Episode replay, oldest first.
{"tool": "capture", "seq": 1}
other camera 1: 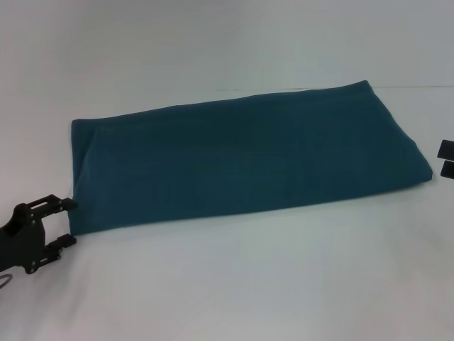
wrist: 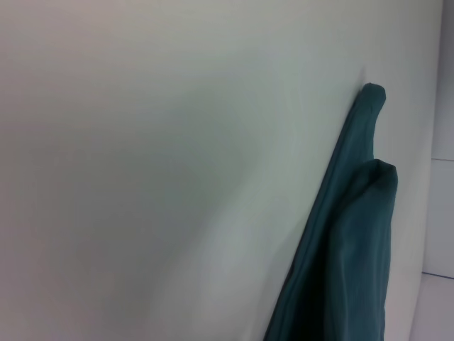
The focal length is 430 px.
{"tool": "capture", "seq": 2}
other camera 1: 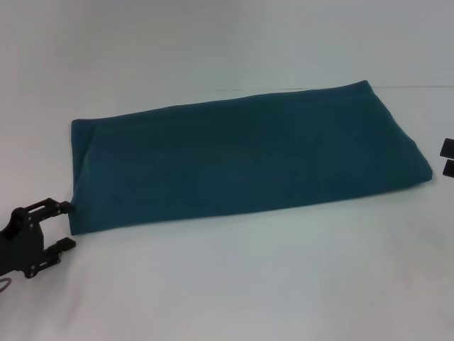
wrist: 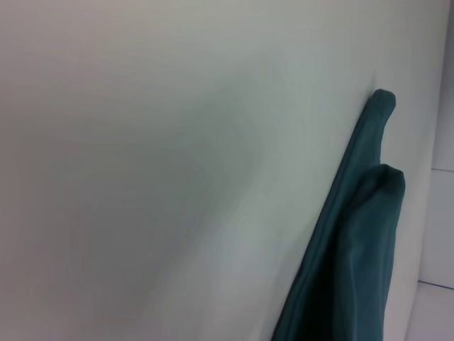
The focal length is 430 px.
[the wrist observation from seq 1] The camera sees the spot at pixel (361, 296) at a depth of 24.9 cm.
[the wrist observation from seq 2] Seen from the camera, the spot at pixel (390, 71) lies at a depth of 37.3 cm.
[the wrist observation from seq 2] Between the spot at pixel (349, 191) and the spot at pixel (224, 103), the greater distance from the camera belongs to the spot at pixel (349, 191).
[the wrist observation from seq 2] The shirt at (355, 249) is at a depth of 24.9 cm.
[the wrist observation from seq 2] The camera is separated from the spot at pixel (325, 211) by 25.1 cm.
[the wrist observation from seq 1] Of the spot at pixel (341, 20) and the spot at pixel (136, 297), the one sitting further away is the spot at pixel (341, 20).
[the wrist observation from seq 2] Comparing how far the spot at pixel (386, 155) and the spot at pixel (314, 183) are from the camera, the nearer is the spot at pixel (314, 183).
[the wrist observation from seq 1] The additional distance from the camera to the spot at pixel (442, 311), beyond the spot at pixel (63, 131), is 100.8 cm.
